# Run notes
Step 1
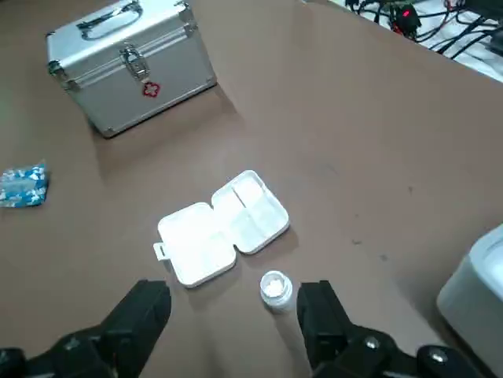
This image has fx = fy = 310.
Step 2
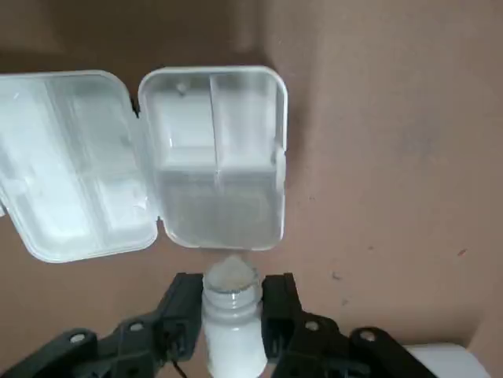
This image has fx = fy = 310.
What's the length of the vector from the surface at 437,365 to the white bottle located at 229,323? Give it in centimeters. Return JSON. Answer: {"answer_cm": 26.5}
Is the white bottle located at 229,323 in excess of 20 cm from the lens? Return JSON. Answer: {"answer": false}
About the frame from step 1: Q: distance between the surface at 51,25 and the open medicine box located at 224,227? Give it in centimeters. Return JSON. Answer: {"answer_cm": 113.0}
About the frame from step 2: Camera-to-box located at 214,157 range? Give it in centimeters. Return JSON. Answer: {"answer_cm": 16.8}
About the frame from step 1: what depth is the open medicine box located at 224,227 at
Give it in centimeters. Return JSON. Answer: {"answer_cm": 39.7}
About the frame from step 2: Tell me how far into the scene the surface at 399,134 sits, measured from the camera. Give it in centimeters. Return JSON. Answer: {"answer_cm": 18.8}
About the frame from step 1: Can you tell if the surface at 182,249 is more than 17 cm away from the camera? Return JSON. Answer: {"answer": true}
